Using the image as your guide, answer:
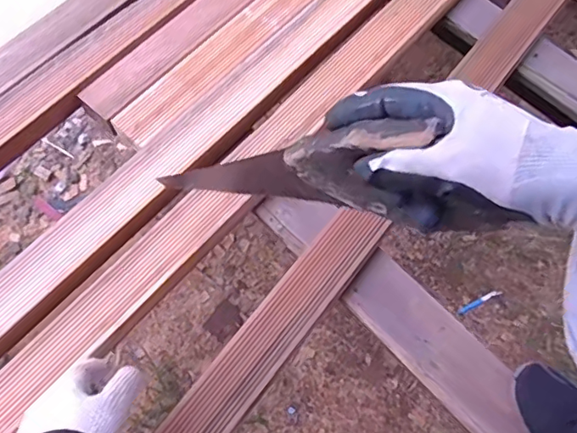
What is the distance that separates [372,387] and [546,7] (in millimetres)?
1017

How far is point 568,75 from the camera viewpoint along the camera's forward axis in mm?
894

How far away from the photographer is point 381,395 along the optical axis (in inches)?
57.19

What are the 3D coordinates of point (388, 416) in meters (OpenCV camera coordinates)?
(0.267, 0.535, 1.433)

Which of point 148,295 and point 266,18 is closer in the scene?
point 148,295

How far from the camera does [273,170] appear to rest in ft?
1.547

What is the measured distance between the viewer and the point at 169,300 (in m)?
1.533

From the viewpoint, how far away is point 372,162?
0.336 m

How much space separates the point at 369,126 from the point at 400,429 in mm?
1257

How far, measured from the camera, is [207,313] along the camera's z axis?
1495 mm

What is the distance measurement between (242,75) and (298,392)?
94.0 centimetres

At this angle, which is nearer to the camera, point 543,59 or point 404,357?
point 404,357

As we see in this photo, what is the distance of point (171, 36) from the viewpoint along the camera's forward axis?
2.827 feet

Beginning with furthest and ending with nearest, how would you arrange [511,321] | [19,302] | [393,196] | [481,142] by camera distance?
[511,321] → [19,302] → [393,196] → [481,142]

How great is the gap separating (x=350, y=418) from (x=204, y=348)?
43.9 centimetres

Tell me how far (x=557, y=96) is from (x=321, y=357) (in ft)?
2.969

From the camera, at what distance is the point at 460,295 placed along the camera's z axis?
155.6 cm

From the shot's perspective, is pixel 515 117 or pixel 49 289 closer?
pixel 515 117

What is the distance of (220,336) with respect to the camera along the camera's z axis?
1480 millimetres

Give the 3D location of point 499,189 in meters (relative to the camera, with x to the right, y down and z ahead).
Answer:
(0.119, -0.015, 0.301)

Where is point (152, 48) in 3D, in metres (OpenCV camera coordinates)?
(-0.216, -0.266, 0.850)

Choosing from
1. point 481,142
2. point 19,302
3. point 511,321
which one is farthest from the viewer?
point 511,321

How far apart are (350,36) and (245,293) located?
2.929 ft
